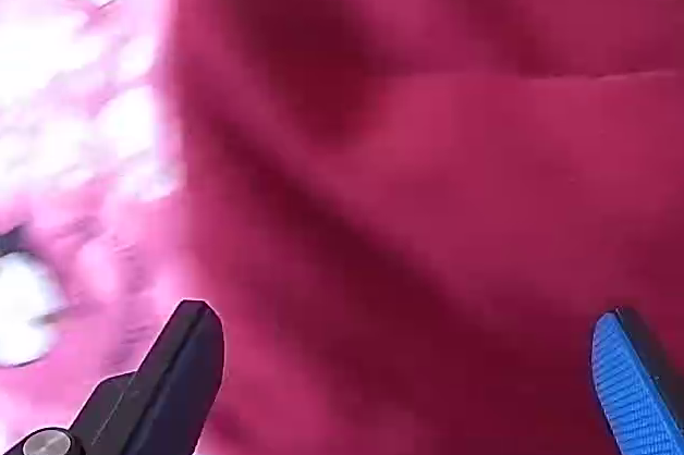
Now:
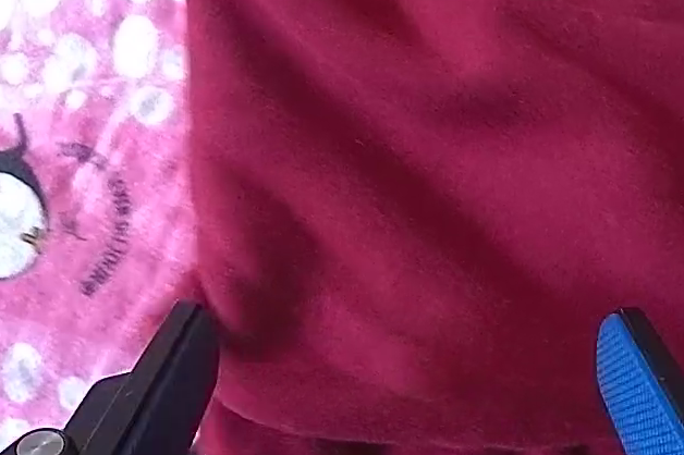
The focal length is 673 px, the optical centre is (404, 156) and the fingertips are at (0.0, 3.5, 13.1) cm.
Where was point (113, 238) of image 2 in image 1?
[133, 315]
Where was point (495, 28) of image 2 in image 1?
[476, 88]
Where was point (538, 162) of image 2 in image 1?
[526, 215]
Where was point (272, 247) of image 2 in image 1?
[294, 312]
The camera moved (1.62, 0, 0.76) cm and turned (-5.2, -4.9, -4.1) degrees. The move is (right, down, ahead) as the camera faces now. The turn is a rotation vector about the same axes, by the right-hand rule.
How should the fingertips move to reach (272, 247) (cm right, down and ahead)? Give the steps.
Same point in image 1: (294, 312)
Lens distortion: small
With the camera's turn undone = (294, 312) rotated by (5.2, 4.9, 4.1) degrees = (345, 242)
Disparity in x = 345 - 272 = 73 px
Pixels from centre = 345 - 404 = -59 px
Depth = (focal length · move right - pixels from centre · move ahead) / disparity = (673 · 1.62 - (-59) · 0.76) / 73 = (1090.26 - (-44.84)) / 73 = 1135.1 / 73 = 15.5 cm
Right of the camera = (x - centre x) · depth / focal length = (272 - 404) · 15.5 / 673 = -3.0 cm
Down from the camera = (y - centre y) · depth / focal length = (247 - 156) · 15.5 / 673 = 2.1 cm
From the fingertips = (right, down, depth) - fingertips = (-3.0, 2.1, 15.5) - (0.0, 3.5, 13.1) = (-3.0, -1.4, 2.4) cm
Would the fingertips close on that exact spot? no
